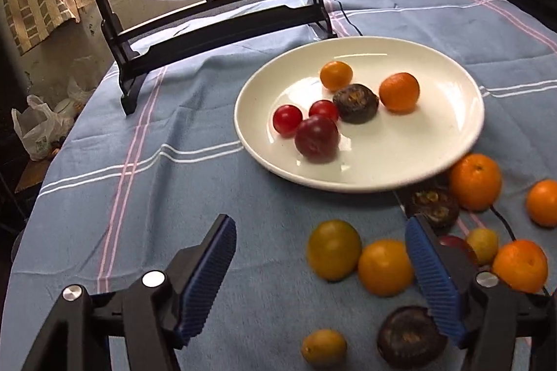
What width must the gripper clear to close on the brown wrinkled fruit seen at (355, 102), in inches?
roughly 1.6 inches
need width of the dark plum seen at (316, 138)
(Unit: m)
roughly 0.038 metres
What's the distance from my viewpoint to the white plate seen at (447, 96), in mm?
roughly 314 millimetres
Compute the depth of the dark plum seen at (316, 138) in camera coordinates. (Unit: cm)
roughly 25.2 centimetres
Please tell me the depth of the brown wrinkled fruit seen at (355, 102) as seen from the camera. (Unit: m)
roughly 0.293 metres
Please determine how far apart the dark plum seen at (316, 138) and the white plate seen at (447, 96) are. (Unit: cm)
roughly 16.6 centimetres
